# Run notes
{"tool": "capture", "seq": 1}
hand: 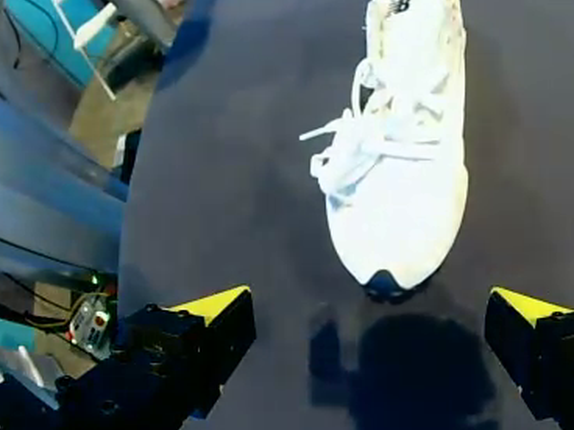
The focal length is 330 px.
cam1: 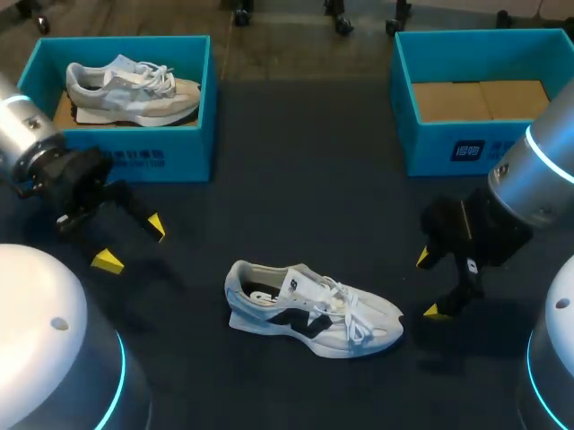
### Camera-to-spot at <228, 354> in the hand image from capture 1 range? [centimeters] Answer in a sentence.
The spot at <228, 354> in the hand image from capture 1 sits about 10.4 cm away.

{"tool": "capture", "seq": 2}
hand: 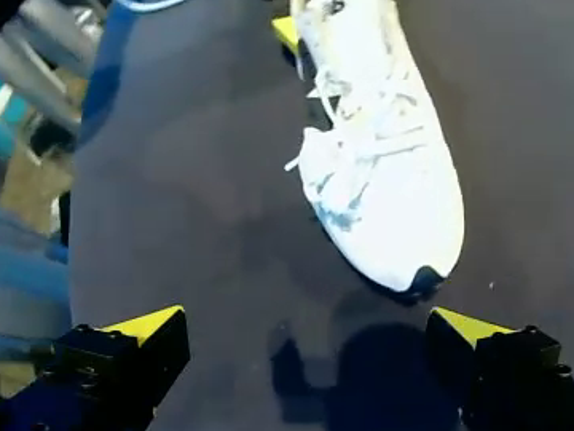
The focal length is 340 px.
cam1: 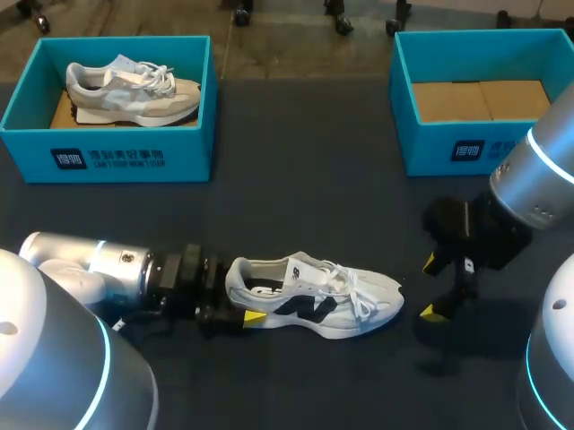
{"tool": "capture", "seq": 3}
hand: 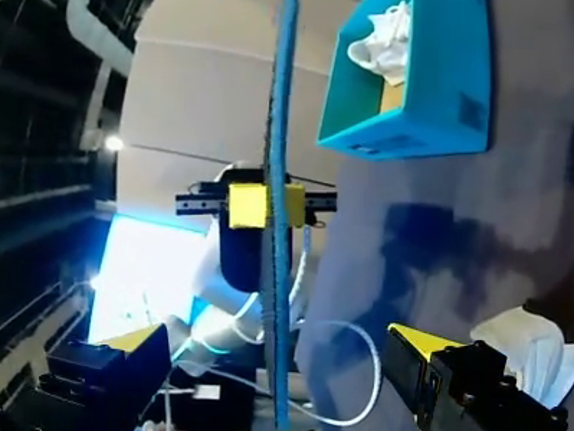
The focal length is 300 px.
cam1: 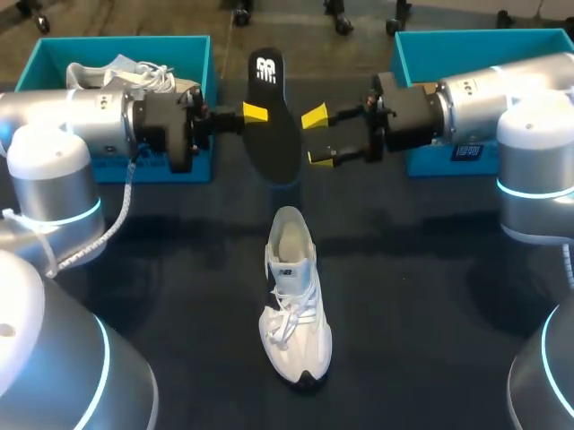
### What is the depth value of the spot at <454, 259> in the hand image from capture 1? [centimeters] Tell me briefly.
22.6 cm, roughly.

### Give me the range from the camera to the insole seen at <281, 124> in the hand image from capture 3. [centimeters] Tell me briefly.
It's roughly 12.7 cm from the lens.

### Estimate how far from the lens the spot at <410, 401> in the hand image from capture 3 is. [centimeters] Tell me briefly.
8.1 cm or so.

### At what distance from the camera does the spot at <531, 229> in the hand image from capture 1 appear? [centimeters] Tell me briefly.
About 20.7 cm.

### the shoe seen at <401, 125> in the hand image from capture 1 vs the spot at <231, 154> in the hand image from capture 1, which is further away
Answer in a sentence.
The spot at <231, 154> in the hand image from capture 1 lies farther out.

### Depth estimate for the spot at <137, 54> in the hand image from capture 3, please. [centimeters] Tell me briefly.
151.4 cm, roughly.

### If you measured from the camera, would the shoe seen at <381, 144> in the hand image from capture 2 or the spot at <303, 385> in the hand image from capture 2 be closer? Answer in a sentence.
I'd say the shoe seen at <381, 144> in the hand image from capture 2.

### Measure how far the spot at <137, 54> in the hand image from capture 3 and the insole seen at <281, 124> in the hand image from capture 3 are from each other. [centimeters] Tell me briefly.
I get 191.9 cm.

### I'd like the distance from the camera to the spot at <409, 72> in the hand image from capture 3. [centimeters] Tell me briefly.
I'd estimate 29.3 cm.

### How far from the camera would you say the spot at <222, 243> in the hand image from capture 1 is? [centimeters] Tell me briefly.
It's 30.1 cm away.

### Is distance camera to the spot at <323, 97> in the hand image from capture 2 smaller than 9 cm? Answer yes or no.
no

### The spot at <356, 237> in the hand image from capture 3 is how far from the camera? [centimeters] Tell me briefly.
That's 70.6 cm.

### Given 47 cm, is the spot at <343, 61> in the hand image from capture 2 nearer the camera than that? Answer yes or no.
yes

